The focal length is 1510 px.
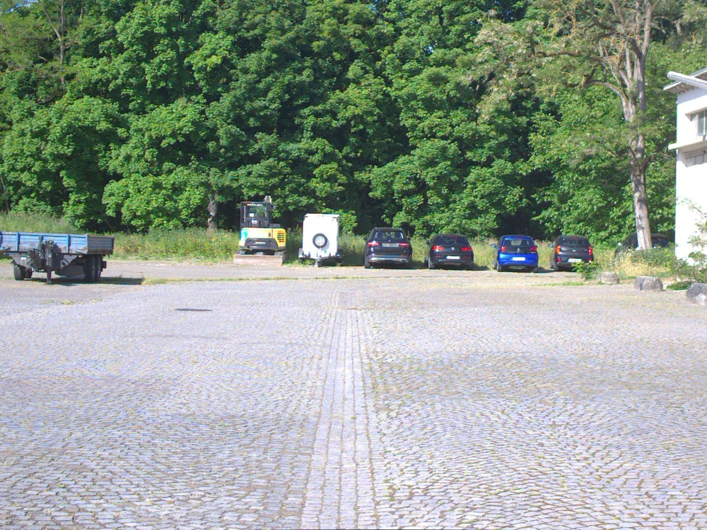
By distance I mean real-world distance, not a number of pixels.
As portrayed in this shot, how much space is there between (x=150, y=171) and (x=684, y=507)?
64504mm

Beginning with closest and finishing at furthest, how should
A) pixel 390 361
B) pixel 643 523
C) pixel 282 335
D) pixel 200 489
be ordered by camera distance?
pixel 643 523, pixel 200 489, pixel 390 361, pixel 282 335

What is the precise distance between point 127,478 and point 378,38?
67.6 metres

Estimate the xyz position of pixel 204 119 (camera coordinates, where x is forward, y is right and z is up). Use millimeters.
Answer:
(70322, -6923, 6734)

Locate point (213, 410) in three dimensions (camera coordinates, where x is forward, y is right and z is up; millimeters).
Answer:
(12696, -1175, -1213)

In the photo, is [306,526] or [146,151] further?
[146,151]

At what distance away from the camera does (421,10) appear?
7424 cm

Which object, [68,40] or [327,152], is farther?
[68,40]

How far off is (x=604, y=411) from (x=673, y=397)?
1.21 m

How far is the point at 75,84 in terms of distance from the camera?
76.0 meters

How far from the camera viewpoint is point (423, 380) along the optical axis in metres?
15.5

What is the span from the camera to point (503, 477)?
9.44 metres

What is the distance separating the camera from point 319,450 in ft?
35.5

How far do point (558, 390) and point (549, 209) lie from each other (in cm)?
6578

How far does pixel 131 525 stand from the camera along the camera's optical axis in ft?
25.8

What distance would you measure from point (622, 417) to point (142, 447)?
4080 mm

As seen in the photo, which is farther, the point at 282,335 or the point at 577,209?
the point at 577,209

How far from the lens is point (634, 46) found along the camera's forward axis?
139 feet

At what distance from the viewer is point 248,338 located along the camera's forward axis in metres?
21.3

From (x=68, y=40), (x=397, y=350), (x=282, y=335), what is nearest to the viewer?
(x=397, y=350)

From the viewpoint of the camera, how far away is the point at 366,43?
7335cm

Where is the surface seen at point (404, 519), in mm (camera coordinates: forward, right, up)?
(8192, 279, -1366)

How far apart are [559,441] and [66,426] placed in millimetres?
3687
